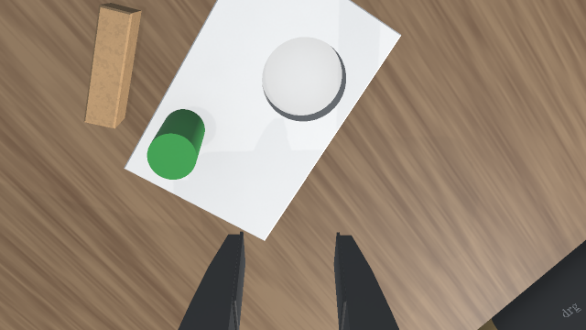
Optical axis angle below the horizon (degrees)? 70
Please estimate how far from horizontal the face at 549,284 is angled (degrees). 83
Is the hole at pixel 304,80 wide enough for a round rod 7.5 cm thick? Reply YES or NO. NO
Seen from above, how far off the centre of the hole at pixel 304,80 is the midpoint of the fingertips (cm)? 2.9
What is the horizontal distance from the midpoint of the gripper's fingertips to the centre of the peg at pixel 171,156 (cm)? 4.0
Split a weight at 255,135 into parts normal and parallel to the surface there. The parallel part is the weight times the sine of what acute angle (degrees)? 0
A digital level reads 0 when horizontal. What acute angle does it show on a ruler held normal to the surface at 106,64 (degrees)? 90
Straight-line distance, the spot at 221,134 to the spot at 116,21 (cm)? 6.4
